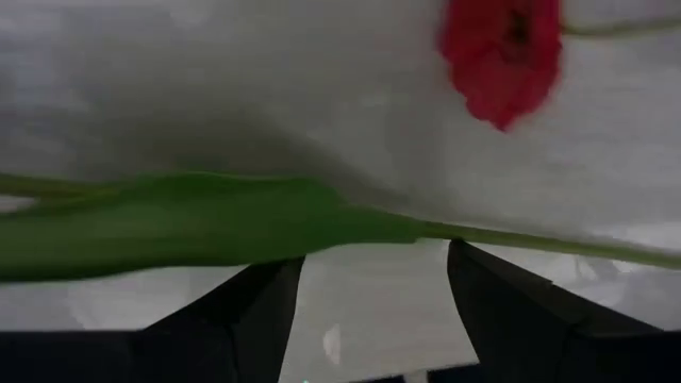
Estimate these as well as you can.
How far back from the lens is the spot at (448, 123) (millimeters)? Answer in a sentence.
The depth is 90mm.
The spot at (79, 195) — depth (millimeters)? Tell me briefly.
About 93mm from the camera.
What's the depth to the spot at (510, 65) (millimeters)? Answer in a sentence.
It's 82mm away.
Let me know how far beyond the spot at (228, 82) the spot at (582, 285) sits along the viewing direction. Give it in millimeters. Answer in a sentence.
That's about 70mm.
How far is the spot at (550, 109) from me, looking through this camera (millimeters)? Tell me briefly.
91mm.
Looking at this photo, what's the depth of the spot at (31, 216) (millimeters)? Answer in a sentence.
It's 90mm away.
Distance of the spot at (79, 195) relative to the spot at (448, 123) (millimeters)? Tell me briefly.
Close to 101mm.
